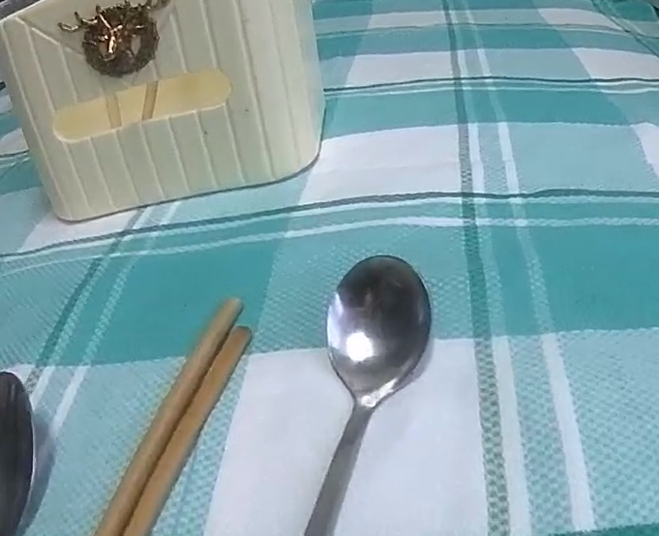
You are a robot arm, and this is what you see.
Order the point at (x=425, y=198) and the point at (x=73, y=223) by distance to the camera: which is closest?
The nearer one is the point at (x=425, y=198).
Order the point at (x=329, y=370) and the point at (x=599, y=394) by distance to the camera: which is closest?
The nearer one is the point at (x=599, y=394).
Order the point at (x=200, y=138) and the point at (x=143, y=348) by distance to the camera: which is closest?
The nearer one is the point at (x=143, y=348).
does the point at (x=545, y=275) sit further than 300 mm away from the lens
No.
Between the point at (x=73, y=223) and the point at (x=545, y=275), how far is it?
About 252 mm apart.
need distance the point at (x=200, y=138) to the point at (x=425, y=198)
About 114 mm, straight-line.
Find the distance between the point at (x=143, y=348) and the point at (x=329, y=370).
Straight line: 74 mm.
